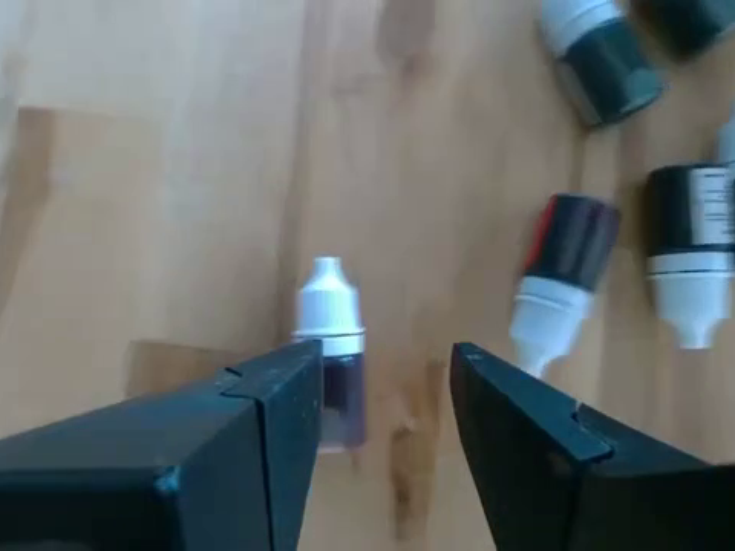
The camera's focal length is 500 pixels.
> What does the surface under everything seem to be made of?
Light brown wood
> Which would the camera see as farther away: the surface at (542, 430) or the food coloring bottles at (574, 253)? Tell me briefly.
I'd go with the food coloring bottles at (574, 253).
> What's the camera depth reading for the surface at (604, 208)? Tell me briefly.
Approximately 12.9 cm.
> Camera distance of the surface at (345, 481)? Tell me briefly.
Around 13.6 cm.
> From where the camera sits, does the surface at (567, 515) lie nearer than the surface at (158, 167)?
yes
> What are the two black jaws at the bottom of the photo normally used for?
Gripping and picking up objects
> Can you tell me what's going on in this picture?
Two dark gripper jaws are positioned around a small white-capped bottle standing on a wooden surface, with several similar bottles scattered to the right.
